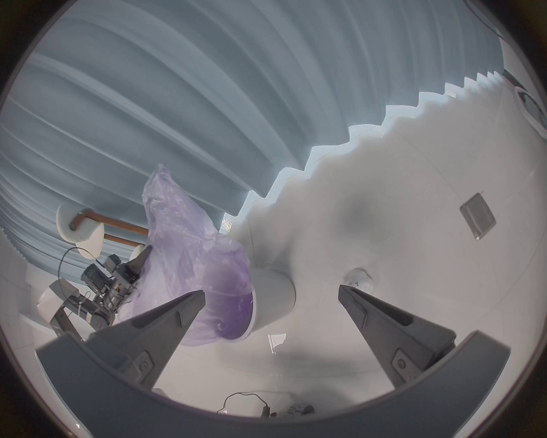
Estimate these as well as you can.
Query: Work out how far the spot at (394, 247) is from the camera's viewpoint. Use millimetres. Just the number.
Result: 343
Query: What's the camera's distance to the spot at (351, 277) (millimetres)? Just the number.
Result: 384
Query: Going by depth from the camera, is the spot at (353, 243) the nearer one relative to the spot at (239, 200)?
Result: Yes.
